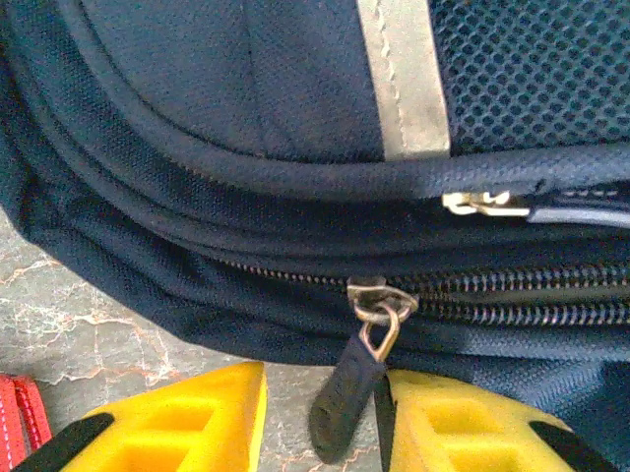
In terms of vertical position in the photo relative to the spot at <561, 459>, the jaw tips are further up.
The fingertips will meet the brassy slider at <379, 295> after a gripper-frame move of 0.013 m to the right, 0.028 m up and 0.004 m back.
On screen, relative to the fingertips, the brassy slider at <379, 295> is higher.
